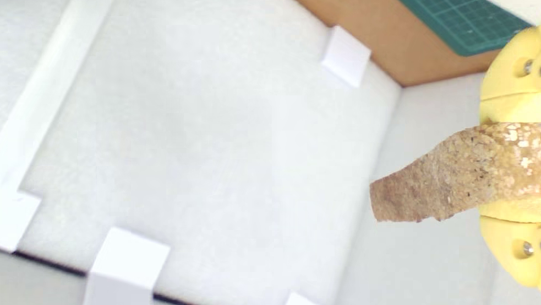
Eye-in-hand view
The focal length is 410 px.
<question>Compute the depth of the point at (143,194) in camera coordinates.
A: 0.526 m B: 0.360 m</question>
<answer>A</answer>
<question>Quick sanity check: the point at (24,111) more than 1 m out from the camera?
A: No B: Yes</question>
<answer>A</answer>
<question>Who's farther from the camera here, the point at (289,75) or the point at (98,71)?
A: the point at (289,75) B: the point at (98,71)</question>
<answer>A</answer>
